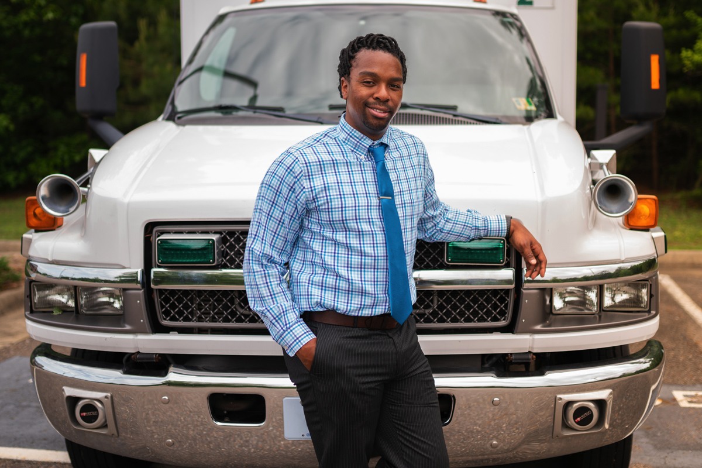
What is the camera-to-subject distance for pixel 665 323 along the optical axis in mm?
6832

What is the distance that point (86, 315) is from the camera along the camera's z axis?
3.18 m

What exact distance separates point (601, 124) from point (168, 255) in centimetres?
767

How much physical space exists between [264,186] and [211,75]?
2.12 m

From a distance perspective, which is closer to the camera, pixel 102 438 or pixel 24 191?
pixel 102 438

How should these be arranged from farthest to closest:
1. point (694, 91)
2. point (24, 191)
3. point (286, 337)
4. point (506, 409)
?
point (24, 191) → point (694, 91) → point (506, 409) → point (286, 337)

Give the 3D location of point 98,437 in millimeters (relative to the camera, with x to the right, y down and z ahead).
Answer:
(-998, 804, 3162)

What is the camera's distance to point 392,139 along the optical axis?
2561 millimetres

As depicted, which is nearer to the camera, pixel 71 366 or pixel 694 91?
pixel 71 366

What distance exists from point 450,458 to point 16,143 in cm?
1957

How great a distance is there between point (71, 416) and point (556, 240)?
202cm

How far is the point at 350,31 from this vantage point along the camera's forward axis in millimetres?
4406

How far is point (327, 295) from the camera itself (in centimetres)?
240

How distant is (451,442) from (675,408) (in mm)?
2323

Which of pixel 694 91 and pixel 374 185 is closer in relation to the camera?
pixel 374 185

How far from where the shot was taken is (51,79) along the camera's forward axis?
21.1 meters

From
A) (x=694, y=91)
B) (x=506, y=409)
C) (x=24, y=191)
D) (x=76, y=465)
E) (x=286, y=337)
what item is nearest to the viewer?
(x=286, y=337)

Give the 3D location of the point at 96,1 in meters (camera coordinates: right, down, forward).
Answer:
(-6.46, -5.90, 20.28)

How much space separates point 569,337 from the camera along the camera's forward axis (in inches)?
120

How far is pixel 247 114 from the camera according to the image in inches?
156

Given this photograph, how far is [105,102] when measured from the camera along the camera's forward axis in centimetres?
436

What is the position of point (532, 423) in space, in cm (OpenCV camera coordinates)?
(68, 71, 301)

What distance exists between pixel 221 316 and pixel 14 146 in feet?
62.0
